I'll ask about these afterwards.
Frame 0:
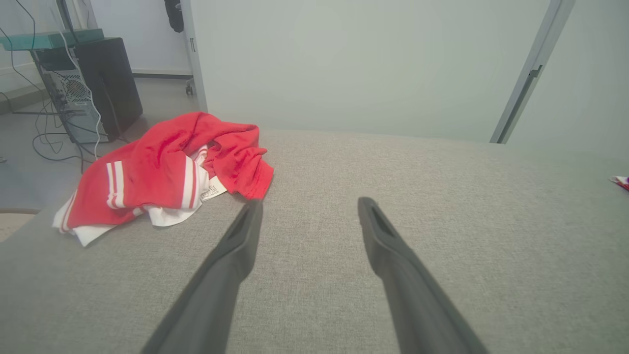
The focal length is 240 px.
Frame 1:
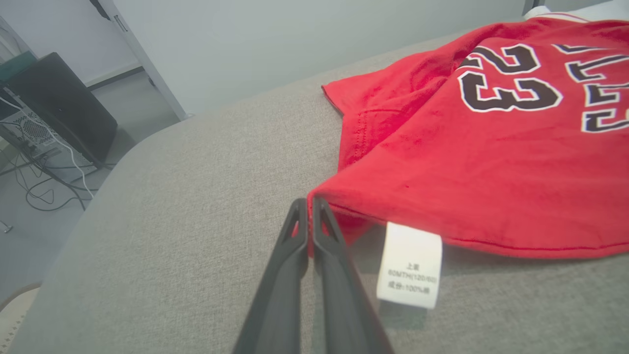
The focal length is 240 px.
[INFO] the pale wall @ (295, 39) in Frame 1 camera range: 0.587m
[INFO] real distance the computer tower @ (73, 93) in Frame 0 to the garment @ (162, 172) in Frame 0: 1.244m
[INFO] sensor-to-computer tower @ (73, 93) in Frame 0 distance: 1.048m
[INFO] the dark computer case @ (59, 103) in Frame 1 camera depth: 0.995m
